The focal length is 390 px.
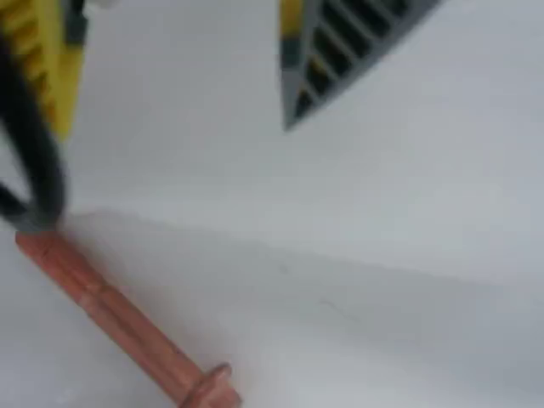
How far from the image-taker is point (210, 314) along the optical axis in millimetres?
191

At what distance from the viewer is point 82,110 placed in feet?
0.637

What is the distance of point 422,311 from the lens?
8.26 inches

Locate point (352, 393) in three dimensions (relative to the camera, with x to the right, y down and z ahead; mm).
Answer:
(46, 99, 198)

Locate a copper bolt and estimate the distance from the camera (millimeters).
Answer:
[120,315], 181 millimeters

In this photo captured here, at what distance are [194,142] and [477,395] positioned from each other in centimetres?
20.4

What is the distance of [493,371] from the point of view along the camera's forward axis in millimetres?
213

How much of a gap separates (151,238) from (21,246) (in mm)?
58

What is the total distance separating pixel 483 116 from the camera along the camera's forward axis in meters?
0.232

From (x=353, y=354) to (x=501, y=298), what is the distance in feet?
0.305

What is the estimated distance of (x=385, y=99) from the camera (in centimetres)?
22.3

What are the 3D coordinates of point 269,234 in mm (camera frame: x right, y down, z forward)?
(3, 18, 200)

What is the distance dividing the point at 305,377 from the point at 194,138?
134mm

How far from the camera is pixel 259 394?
19.0cm

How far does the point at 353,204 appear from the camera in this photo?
0.210 m
